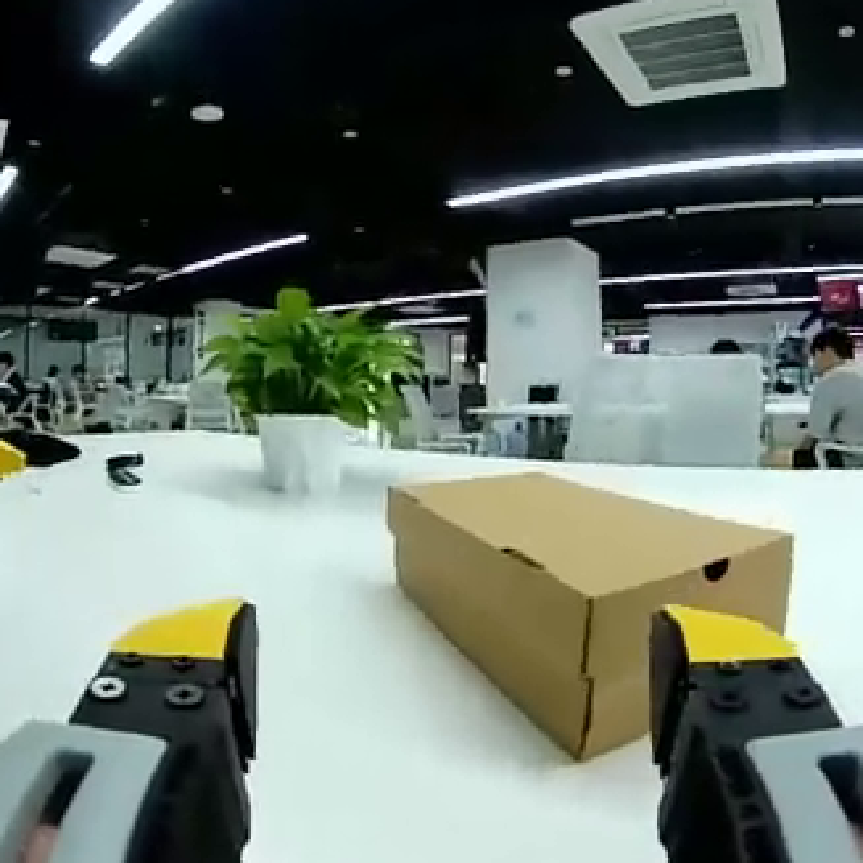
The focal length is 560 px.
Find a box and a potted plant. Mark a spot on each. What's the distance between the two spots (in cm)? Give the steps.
Box: pixel (539, 574), depth ≈ 24.9 cm
Potted plant: pixel (304, 370), depth ≈ 85.0 cm
Gap across the image ≈ 26.6 cm
Depth gap = 85.0 - 24.9 = 60.1 cm
Total distance = √(gap across the image² + depth gap²) = √(26.6² + 60.1²) = 65.7 cm
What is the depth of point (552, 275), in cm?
554.0
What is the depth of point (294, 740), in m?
0.23
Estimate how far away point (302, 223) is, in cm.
509.2
